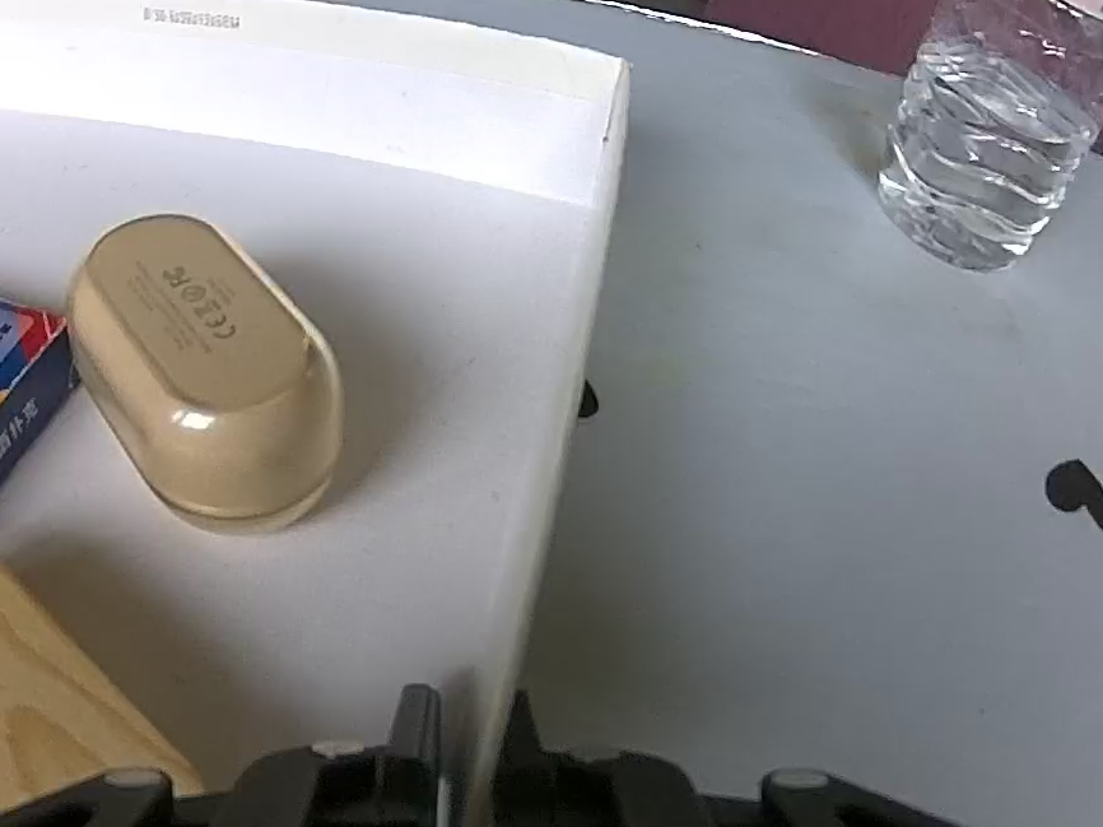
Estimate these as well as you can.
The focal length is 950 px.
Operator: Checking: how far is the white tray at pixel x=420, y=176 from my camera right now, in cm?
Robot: 27.1 cm, roughly.
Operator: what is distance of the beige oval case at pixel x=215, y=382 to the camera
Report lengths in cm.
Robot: Somewhere near 16.1 cm.
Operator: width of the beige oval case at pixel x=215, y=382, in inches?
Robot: Best guess: 1.6 in.
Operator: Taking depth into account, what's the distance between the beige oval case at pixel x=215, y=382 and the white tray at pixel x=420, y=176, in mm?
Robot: Straight line: 135 mm.
